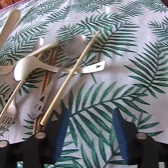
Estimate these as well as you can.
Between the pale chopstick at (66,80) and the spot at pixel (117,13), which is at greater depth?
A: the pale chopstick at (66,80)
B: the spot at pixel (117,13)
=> B
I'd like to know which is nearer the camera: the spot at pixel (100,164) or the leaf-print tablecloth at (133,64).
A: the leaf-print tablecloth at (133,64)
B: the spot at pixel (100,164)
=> B
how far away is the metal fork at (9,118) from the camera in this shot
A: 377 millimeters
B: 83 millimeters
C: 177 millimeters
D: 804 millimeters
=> C
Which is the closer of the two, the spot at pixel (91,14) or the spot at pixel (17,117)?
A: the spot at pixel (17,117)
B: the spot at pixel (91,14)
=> A
